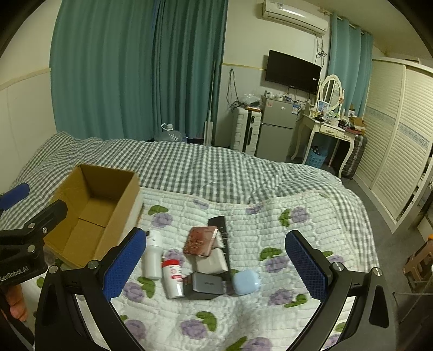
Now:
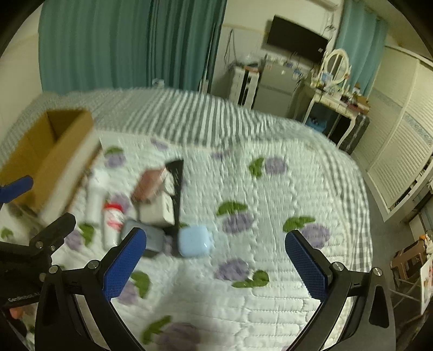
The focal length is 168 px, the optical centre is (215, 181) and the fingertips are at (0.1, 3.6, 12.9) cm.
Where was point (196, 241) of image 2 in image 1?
[249, 282]
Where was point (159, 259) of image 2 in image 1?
[218, 299]
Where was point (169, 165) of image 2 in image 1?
[212, 222]
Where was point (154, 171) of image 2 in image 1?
[201, 228]
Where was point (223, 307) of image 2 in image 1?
[282, 321]
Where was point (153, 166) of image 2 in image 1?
[199, 224]
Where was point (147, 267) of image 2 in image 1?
[209, 307]
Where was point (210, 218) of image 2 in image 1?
[254, 263]
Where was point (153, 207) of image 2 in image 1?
[210, 260]
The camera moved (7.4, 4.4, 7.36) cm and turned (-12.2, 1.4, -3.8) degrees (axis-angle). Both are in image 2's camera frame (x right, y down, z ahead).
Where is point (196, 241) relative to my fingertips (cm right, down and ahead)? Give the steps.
In image 1: (249, 282)
Lens distortion: too large to triangulate
Depth ≈ 24.1 cm
Right of the camera ≈ -2.9 cm
Down from the camera ≈ 9.1 cm
Offset = (right, down, depth) - fingertips = (-2.9, 9.1, 24.1) - (0.1, 3.6, 12.9) = (-3.0, 5.5, 11.2) cm
Would closing now pinch that exact spot? no
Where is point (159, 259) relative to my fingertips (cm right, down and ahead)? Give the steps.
In image 1: (218, 299)
Lens distortion: too large to triangulate
Depth ≈ 22.9 cm
Right of the camera ≈ -8.7 cm
Down from the camera ≈ 12.0 cm
Offset = (right, down, depth) - fingertips = (-8.7, 12.0, 22.9) - (0.1, 3.6, 12.9) = (-8.8, 8.4, 10.0) cm
Would closing now pinch that exact spot? no
